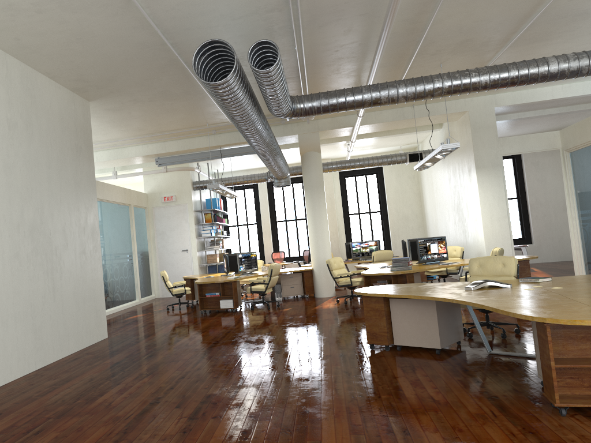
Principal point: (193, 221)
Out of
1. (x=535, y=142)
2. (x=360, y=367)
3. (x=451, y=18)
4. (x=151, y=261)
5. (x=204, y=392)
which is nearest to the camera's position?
(x=204, y=392)

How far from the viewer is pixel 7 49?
7.04m

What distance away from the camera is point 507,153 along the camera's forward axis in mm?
11702

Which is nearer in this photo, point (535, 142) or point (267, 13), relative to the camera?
point (267, 13)

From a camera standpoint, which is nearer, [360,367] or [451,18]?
[360,367]

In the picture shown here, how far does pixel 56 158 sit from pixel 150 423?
5.05m

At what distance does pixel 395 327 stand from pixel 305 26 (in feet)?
13.9

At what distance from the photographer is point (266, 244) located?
65.1 ft

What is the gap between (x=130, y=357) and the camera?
24.3 ft

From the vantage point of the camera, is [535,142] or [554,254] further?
[554,254]

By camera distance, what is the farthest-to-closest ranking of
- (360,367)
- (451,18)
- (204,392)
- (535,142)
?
(535,142), (451,18), (360,367), (204,392)

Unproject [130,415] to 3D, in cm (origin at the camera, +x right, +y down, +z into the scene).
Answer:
(-58, 178, 471)

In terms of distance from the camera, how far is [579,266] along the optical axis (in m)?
11.2

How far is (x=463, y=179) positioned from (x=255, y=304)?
627 cm

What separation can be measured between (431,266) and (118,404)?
745cm

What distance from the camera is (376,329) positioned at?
6.43 m

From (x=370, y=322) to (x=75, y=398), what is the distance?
12.1ft

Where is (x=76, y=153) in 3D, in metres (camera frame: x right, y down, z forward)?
(-2.04, -1.19, 8.96)

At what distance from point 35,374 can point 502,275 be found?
6385mm

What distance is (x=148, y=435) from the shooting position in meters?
4.13

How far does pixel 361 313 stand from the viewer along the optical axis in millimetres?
9652

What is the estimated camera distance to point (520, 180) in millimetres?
17946

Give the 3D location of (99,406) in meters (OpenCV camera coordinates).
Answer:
(-0.93, 1.83, 5.06)
